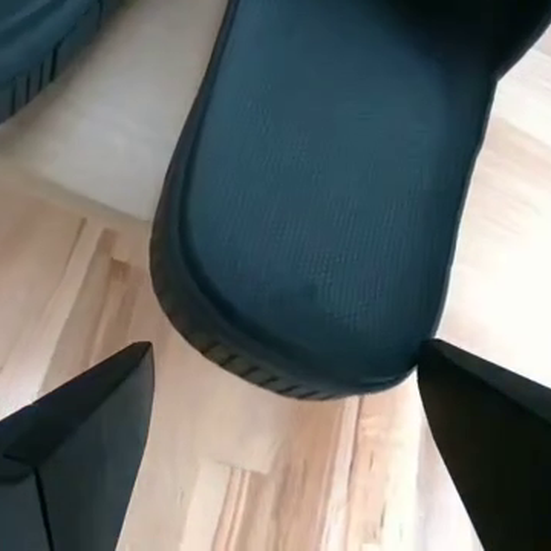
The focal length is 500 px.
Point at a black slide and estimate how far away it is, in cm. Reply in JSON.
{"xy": [308, 219], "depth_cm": 11.2}
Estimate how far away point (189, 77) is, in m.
0.145
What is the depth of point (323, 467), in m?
0.278
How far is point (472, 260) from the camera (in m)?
0.166
